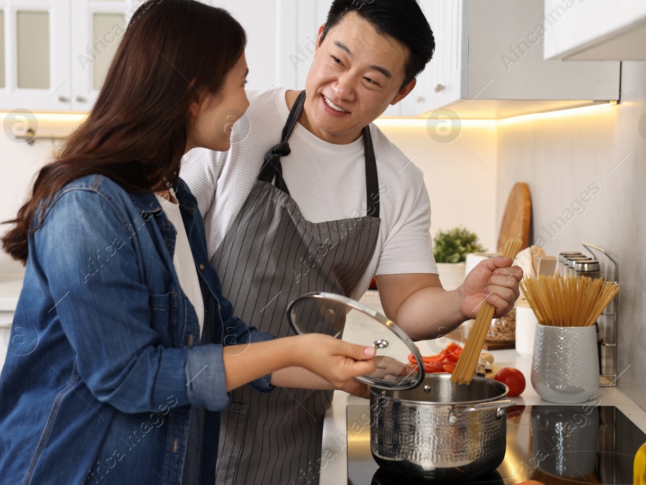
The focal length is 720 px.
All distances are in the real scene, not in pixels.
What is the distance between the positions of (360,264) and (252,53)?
140cm

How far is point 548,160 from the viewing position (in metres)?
2.04

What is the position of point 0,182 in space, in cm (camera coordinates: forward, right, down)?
(292, -129, -24)

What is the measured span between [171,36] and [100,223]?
267mm

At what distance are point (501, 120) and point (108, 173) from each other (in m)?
2.24

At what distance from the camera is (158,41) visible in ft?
3.05

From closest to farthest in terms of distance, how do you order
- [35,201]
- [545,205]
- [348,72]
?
[35,201]
[348,72]
[545,205]

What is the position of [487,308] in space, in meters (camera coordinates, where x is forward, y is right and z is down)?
(1.16, 0.26, 0.11)

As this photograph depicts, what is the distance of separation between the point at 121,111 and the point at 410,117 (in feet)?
6.73

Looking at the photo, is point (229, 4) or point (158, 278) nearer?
point (158, 278)

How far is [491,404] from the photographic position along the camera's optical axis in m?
0.93

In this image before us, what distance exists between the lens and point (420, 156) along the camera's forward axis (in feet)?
9.77

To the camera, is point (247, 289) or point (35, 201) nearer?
point (35, 201)

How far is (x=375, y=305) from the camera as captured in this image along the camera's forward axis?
7.86 ft

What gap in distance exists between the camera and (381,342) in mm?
857

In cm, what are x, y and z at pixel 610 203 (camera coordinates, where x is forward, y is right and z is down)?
(151, 61, -8)

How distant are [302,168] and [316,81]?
0.54ft

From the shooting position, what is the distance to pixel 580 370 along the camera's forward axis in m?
1.29

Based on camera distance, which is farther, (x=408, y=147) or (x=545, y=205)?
(x=408, y=147)

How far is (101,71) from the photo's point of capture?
2.57 metres

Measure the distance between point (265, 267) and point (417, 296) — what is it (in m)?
0.31

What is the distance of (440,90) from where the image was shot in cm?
189

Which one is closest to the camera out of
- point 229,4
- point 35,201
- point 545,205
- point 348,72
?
point 35,201
